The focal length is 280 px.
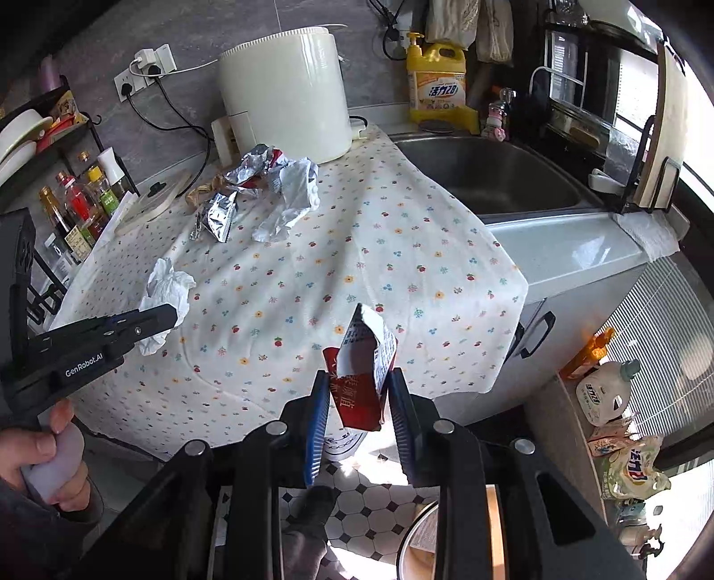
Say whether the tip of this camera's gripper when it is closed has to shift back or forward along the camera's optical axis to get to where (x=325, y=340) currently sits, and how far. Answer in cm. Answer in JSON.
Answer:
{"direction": "forward", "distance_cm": 9.3}

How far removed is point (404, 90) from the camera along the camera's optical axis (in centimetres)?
52.1

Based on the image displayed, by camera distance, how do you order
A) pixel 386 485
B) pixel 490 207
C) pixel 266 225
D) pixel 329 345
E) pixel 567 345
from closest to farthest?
pixel 329 345
pixel 266 225
pixel 567 345
pixel 490 207
pixel 386 485

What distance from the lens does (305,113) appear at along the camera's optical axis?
345 mm

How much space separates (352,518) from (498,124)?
1.245 meters

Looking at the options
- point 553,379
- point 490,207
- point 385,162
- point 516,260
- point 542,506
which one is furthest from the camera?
point 553,379

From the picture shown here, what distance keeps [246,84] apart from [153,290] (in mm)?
346

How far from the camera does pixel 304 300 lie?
0.241m

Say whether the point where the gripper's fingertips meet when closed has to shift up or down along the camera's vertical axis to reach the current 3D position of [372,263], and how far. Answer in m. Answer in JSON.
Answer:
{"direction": "up", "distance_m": 0.076}

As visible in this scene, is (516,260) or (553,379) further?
(553,379)

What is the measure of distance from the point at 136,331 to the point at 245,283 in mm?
144

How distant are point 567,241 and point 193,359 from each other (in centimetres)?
43.3

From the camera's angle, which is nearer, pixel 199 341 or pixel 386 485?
pixel 199 341

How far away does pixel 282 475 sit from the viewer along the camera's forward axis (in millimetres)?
62

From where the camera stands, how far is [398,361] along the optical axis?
0.823 ft

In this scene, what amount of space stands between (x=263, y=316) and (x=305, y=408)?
0.166m

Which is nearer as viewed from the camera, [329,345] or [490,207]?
[329,345]

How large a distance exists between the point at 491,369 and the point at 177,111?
0.826 meters

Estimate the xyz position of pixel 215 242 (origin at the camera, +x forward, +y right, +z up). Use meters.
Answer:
(0.332, -0.193, 0.086)

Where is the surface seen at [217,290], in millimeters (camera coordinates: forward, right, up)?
(269, -151, 17)

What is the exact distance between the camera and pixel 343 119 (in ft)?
1.286

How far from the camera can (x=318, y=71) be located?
0.981 feet

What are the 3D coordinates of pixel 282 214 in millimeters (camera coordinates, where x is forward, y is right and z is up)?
(297, -85, 106)

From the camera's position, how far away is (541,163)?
0.402 meters

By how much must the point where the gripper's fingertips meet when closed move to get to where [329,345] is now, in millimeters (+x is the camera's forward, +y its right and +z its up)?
(93, -23, 4)

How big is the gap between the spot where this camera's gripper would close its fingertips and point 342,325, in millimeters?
96

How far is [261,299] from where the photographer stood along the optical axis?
252 millimetres
